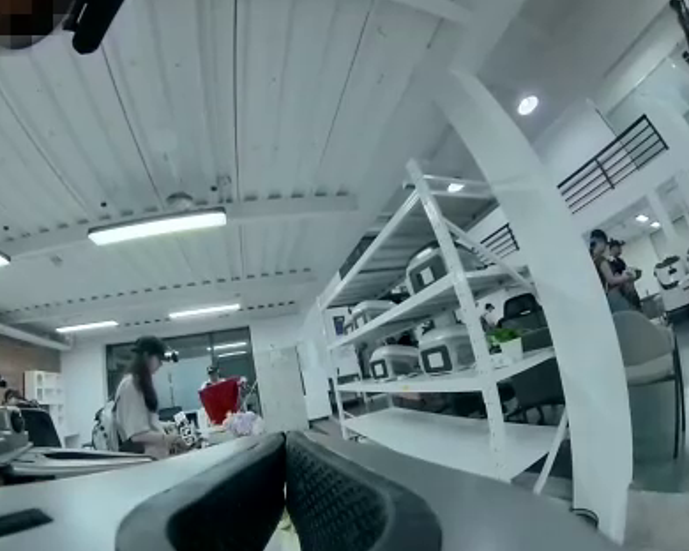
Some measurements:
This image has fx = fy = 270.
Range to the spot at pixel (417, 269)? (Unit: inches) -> Approximately 57.6 in.
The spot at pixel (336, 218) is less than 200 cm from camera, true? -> Nope.
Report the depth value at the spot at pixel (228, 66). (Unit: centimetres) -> Approximately 128.6 cm.
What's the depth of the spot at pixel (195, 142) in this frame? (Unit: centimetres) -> Approximately 167.1 cm.
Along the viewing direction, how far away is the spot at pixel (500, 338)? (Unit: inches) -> Approximately 46.2 in.
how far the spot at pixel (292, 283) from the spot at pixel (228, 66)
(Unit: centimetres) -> Approximately 330.3 cm.
